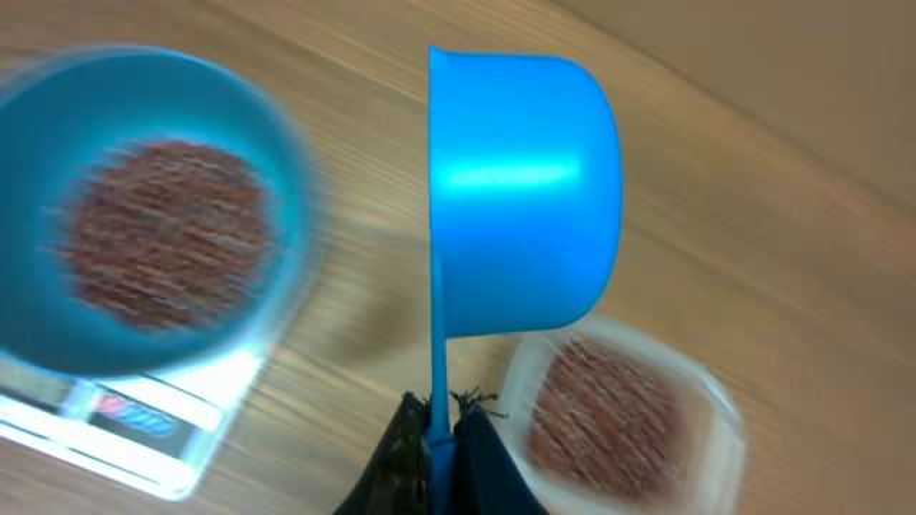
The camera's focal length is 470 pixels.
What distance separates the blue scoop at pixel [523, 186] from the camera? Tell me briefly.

9.7 centimetres or so.

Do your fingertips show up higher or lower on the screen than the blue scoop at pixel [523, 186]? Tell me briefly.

The fingertips are lower in the photo.

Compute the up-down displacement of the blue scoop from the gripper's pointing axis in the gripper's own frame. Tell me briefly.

4.4 centimetres up in the tool frame.

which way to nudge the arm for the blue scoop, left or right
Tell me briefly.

Going by the photo, right.

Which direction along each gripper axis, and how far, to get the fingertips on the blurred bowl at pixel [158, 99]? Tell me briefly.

It's 17.1 centimetres left, 4.3 centimetres up and 20.4 centimetres forward.

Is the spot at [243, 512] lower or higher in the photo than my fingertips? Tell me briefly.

The spot at [243, 512] is lower in the photo.

